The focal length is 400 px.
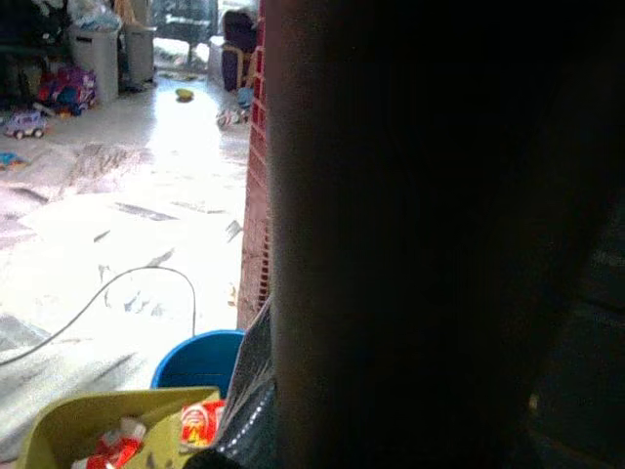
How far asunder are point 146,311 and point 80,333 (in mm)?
182

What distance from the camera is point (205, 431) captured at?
23.59 inches

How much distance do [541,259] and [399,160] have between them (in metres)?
0.03

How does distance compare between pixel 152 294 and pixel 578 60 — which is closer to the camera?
pixel 578 60

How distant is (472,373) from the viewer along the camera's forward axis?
0.202ft

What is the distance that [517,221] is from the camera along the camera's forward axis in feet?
0.17

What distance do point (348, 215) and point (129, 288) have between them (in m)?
1.39

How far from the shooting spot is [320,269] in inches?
2.36

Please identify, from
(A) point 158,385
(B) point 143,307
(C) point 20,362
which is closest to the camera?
(A) point 158,385

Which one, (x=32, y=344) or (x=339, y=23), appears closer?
(x=339, y=23)

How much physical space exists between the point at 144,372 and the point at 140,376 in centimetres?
1.5

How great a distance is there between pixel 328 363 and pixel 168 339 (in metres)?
1.18

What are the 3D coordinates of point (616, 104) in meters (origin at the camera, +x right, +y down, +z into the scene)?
(0.036, -0.014, 0.047)

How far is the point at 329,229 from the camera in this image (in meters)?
0.06

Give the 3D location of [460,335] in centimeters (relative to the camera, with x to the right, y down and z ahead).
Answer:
(2.2, 1.6, 5.8)

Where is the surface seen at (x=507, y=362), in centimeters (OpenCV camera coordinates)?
(3.1, 2.2, 6.2)

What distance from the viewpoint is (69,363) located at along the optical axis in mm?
1022

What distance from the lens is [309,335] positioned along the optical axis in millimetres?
64

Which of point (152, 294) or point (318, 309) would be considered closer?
point (318, 309)

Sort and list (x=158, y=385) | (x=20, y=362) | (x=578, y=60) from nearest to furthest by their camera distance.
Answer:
(x=578, y=60), (x=158, y=385), (x=20, y=362)

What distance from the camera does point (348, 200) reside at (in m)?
0.05

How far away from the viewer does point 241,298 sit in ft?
3.31
